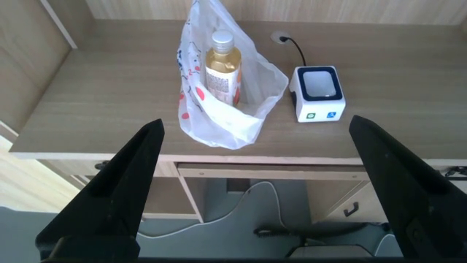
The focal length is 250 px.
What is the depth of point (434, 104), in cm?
50.3
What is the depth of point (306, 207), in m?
1.02
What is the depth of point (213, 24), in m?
0.54
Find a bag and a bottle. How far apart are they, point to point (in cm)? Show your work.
Bag: pixel (222, 125), depth: about 40.5 cm
Bottle: pixel (222, 55), depth: about 38.1 cm
Offset in the image plane: about 10.7 cm
Depth offset = 40.5 - 38.1 = 2.4 cm
Total distance = sqrt(offset in the image plane^2 + depth offset^2) = sqrt(10.7^2 + 2.4^2) = 11.0 cm
